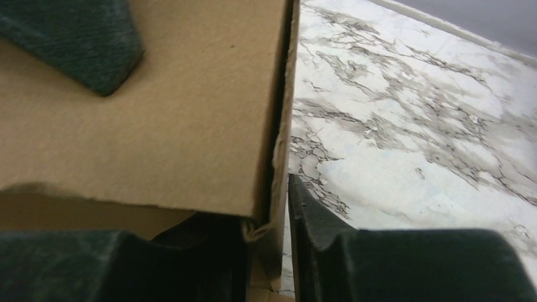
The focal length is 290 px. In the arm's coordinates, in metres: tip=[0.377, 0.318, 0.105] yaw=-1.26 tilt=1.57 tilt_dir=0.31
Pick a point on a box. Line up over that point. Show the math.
Box: at (158, 152)
Where the gripper would land: (271, 180)
Offset right in the image ≈ -0.020 m
Offset up in the image ≈ -0.049 m (as if seen from straight overhead; perspective puts the point's pixel above the landing spot)
Image right, in the arm's axes = (cos(yaw), sin(yaw)) = (cos(-1.26), sin(-1.26)) = (0.306, -0.952)
Image up, in the arm's axes = (-sin(yaw), cos(yaw)) = (0.952, 0.306)
Move = offset right × image right + offset up × image up = -0.020 × (0.306, -0.952) + (-0.049) × (0.952, 0.306) = (-0.053, 0.004) m
Target = tip + move = (0.377, 0.318) + (-0.053, 0.004) = (0.324, 0.322) m
Distance to move = √((-0.053)² + 0.004²) = 0.053 m
Lined up already (within 0.02 m)? 0.053 ≥ 0.02, so no
